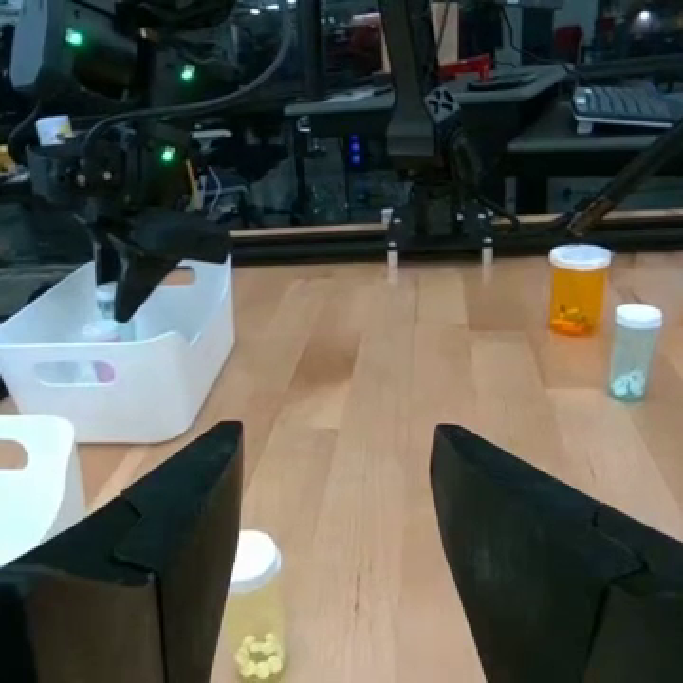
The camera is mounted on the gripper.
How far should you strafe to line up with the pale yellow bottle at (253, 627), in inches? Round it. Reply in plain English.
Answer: The arm's lateral step to align the jaws with the pale yellow bottle at (253, 627) is 1 inch to the left.
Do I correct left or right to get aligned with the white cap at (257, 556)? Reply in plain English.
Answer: For alignment with the white cap at (257, 556), the direction of travel is left.
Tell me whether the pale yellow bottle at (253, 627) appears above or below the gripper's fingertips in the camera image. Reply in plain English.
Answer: The pale yellow bottle at (253, 627) appears below the gripper's fingertips in the camera image.
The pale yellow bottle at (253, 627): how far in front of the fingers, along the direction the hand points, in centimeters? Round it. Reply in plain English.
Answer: Along the gripper's pointing direction, the pale yellow bottle at (253, 627) lies ahead of the fingertips by 10 centimeters.
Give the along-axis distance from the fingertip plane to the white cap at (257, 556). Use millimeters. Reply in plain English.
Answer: Depth-wise, along the approach, the white cap at (257, 556) lies in front of the fingers by 105 millimeters.
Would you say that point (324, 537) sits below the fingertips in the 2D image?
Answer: Yes.
